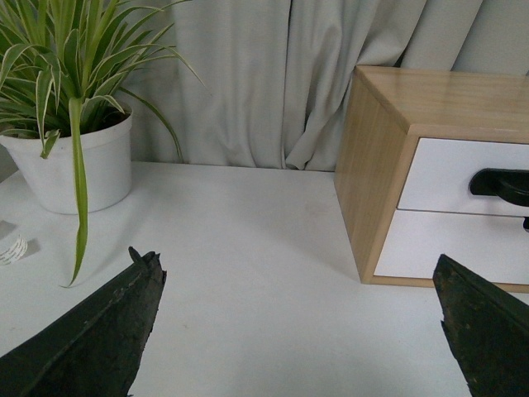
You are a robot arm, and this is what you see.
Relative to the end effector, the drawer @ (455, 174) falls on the right.
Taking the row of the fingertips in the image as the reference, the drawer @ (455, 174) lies above it.
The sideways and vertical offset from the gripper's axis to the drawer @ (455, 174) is 17.3 centimeters to the right and 6.6 centimeters down.
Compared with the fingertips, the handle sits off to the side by 20.9 centimeters to the right.
